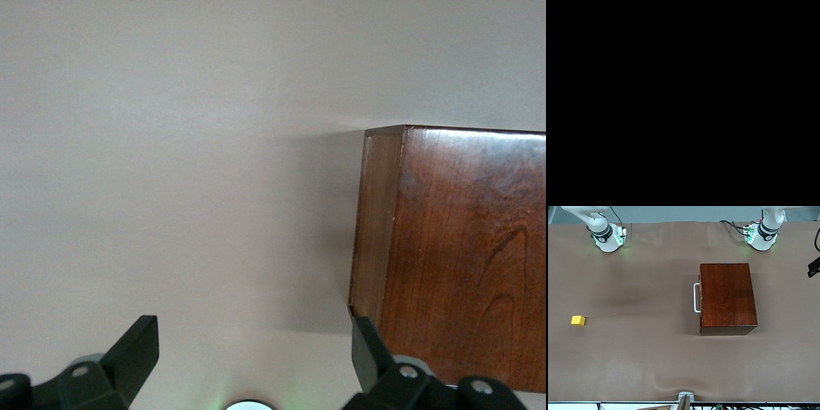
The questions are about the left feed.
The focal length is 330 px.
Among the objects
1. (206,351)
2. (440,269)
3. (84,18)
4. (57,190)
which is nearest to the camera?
(440,269)

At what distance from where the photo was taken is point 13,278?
68.1cm

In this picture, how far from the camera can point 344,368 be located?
689mm

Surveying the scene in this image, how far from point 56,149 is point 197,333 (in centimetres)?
45.4

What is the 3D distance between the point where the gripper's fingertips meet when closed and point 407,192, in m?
0.302

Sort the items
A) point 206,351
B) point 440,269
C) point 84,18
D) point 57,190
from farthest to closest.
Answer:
1. point 206,351
2. point 57,190
3. point 84,18
4. point 440,269

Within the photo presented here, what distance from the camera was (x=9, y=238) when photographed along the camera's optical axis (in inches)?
26.12

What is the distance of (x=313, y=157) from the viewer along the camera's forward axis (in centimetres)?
60.7

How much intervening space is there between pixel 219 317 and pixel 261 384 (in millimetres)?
176

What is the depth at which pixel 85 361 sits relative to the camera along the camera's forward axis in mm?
113

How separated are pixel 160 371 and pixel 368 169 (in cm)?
60.0

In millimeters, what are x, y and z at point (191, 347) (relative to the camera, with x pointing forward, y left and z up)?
(695, 178, -292)

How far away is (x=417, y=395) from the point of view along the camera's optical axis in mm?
96

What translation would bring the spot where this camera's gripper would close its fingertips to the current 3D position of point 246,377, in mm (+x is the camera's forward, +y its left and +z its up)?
(540, 53, -300)

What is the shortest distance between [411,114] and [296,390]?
23.77 inches

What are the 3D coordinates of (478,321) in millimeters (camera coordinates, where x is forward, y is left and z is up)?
(428, -264, -146)

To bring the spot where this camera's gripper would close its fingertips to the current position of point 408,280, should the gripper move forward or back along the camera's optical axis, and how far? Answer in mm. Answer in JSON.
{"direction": "forward", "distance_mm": 257}

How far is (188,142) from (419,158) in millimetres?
404

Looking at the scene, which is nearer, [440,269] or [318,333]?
[440,269]

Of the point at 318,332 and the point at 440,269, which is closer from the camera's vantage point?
the point at 440,269

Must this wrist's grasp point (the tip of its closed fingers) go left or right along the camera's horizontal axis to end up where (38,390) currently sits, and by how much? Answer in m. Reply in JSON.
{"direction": "left", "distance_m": 0.067}

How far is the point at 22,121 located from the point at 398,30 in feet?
2.299

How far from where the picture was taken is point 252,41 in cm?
57.2

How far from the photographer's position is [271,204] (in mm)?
627

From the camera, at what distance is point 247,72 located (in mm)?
583

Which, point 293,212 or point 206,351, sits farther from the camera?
point 206,351

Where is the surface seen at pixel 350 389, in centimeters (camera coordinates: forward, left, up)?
(69.8, -16.0, -38.3)
